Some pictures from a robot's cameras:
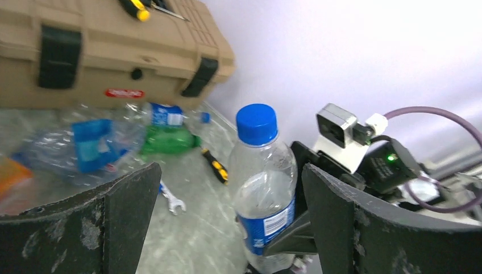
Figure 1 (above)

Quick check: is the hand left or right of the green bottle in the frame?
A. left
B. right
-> B
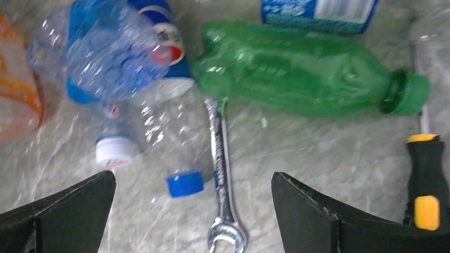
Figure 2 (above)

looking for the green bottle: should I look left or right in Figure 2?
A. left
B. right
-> B
